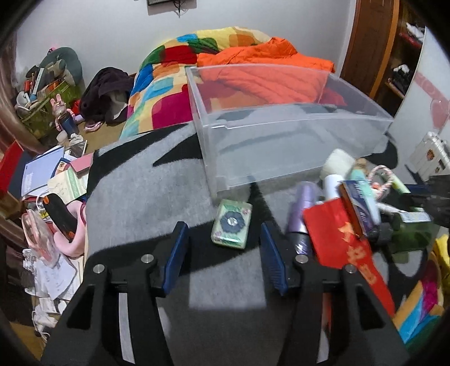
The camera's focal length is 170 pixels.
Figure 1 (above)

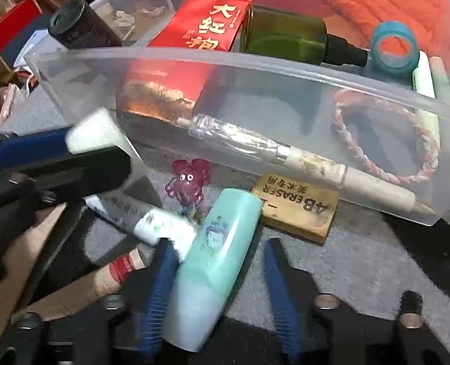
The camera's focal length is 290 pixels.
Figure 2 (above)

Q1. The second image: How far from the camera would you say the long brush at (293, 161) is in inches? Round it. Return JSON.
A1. {"answer_in": 5}

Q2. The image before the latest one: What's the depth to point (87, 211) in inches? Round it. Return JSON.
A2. {"answer_in": 6}

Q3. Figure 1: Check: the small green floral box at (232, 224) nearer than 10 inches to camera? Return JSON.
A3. {"answer": true}

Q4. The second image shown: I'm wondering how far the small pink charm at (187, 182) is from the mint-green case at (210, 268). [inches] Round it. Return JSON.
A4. {"answer_in": 2}

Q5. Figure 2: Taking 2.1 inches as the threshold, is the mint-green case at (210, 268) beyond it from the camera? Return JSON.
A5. {"answer": true}

